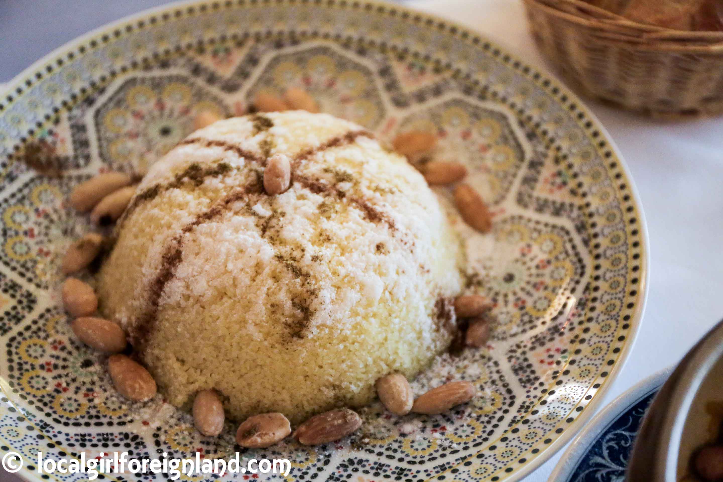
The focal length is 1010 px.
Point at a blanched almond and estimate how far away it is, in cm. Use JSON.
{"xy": [327, 427], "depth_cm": 34.3}
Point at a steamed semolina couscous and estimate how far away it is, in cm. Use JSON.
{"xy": [283, 267], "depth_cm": 34.6}
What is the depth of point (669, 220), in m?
0.40
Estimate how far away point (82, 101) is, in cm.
41.6
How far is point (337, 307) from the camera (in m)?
0.34
